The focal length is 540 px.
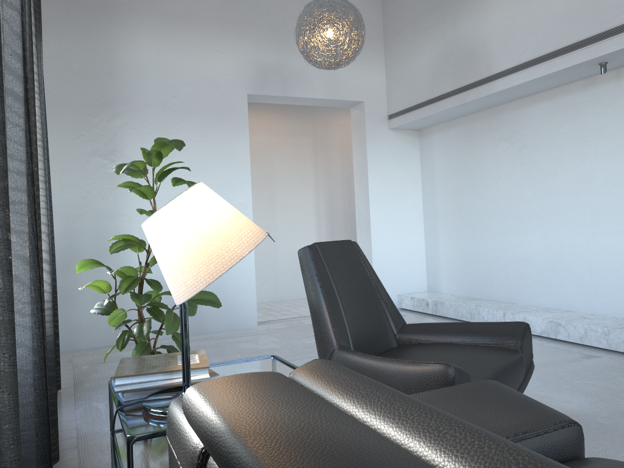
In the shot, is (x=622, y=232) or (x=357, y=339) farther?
(x=622, y=232)

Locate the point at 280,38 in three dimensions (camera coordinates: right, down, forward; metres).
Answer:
(-0.30, -1.69, 5.23)

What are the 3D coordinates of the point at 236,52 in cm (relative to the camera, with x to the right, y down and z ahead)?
(-70, -149, 504)

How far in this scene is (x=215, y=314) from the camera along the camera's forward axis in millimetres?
4835

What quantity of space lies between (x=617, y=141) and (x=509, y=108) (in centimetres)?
107

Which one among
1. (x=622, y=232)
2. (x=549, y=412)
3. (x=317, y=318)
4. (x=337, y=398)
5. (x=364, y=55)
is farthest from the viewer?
(x=364, y=55)

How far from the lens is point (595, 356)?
3.33 metres

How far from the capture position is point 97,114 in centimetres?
450

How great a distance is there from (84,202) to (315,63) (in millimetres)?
2205

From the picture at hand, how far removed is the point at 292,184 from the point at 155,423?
5655 millimetres

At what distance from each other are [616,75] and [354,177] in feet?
8.88

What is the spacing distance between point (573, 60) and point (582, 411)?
2314mm

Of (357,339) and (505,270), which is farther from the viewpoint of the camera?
(505,270)

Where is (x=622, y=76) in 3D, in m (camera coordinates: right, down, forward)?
(2.14, -0.93, 3.72)

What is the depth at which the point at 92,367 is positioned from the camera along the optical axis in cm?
368

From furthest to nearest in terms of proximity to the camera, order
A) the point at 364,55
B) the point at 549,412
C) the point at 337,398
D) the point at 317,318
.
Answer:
the point at 364,55 > the point at 317,318 > the point at 549,412 > the point at 337,398

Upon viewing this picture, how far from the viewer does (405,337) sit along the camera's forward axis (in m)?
2.37

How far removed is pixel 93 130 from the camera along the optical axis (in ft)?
14.7

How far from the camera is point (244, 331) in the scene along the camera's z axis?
4805 mm

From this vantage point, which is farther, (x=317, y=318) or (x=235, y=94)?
(x=235, y=94)

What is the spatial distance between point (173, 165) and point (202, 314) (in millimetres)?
1339

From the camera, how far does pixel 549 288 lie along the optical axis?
14.2 ft

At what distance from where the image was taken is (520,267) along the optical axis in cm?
460
